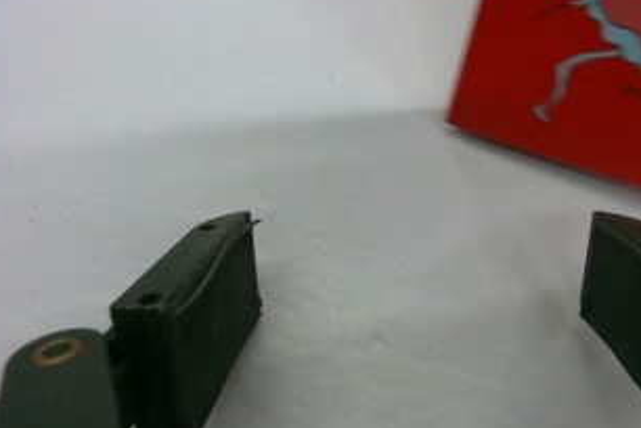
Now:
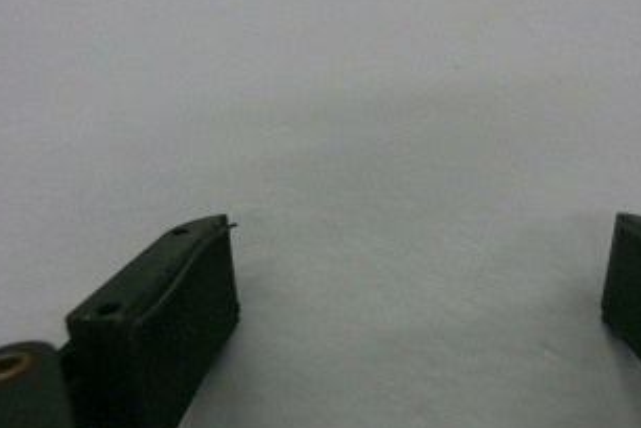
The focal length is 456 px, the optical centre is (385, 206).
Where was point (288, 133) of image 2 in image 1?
[154, 131]
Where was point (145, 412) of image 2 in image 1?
on the gripper
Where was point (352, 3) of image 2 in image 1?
[239, 10]
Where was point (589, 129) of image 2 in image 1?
[449, 136]
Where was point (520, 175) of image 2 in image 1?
[377, 177]
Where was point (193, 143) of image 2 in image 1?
[55, 138]
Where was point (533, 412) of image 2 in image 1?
[356, 398]
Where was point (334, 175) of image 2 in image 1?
[194, 172]
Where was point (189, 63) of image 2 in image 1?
[63, 61]
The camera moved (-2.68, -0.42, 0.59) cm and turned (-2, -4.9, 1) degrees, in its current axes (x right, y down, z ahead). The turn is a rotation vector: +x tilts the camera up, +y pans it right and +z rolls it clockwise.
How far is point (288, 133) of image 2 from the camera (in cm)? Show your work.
Same point in image 1: (154, 131)
Lens distortion: small
With the camera's turn undone = (154, 131) rotated by (2, 4.9, -1) degrees = (199, 121)
Shift in x = 199 - 288 = -89 px
Pixels from centre = 199 - 385 = -186 px
Depth = (focal length * move right - pixels from centre * move ahead) / shift = (456 * (-2.68) - (-186) * 0.59) / (-89) = (-1222.08 - (-109.74)) / (-89) = -1112.34 / (-89) = 12.5 cm
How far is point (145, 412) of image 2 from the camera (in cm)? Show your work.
Same point in image 1: it moves with the camera, so can't triangulate
Depth by eye ~ 6.0 cm
